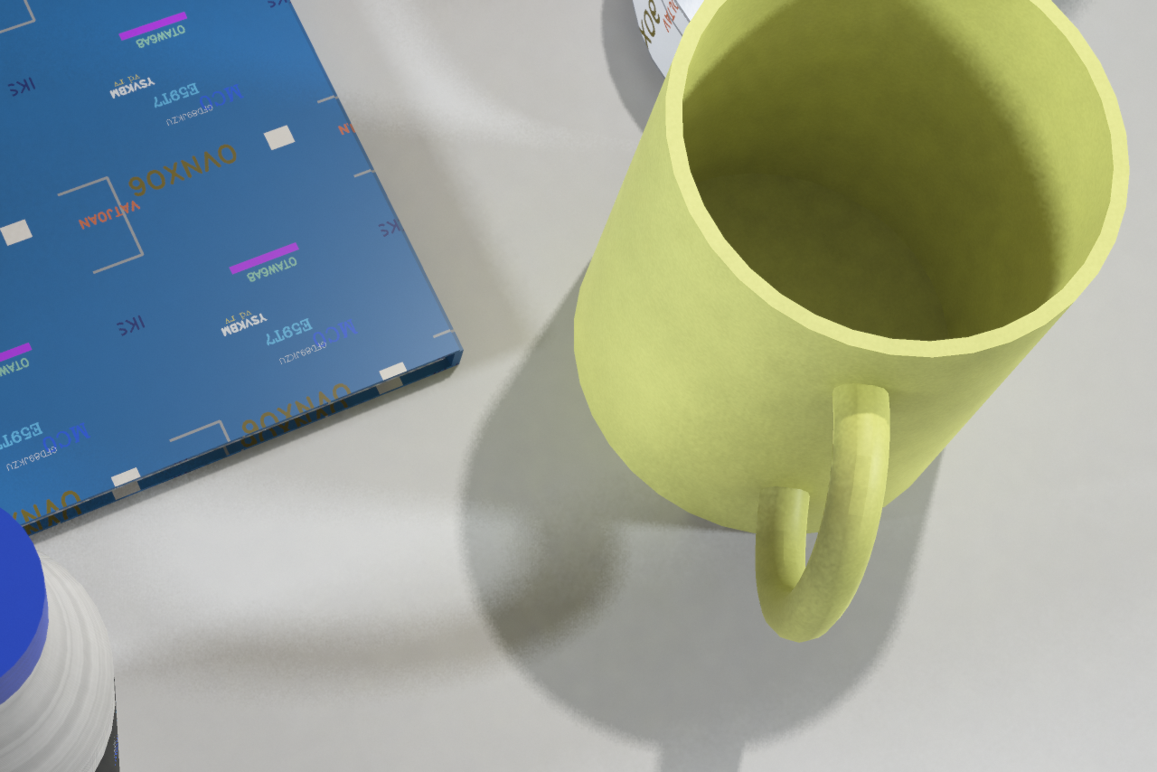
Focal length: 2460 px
I want to know how far point (x=874, y=222) is from point (x=718, y=238).
(A) 3.7 cm
(B) 12.4 cm
(C) 6.7 cm
=> (B) 12.4 cm
Please tell me the depth of the mug at (x=860, y=227) as seen from the camera.
(A) 108.4 cm
(B) 53.8 cm
=> (B) 53.8 cm
How far is point (x=142, y=248) from me, looking through this camera?
(A) 33.4 cm
(B) 76.1 cm
(C) 50.4 cm
(D) 22.1 cm
=> (C) 50.4 cm
Point (x=552, y=469) is how far from the camera?
(A) 106.1 cm
(B) 51.1 cm
(C) 220.3 cm
=> (B) 51.1 cm
Is it point (x=718, y=238) or point (x=874, y=222) that's closer to the camera?
(A) point (x=718, y=238)
(B) point (x=874, y=222)
=> (A) point (x=718, y=238)
I'd like the distance from the camera to point (x=462, y=722).
(A) 11.6 cm
(B) 100.3 cm
(C) 48.9 cm
(D) 23.8 cm
=> (C) 48.9 cm
Distance of point (x=1119, y=37) from the lens?
(A) 254.7 cm
(B) 537.5 cm
(C) 120.7 cm
(D) 57.2 cm
=> (D) 57.2 cm
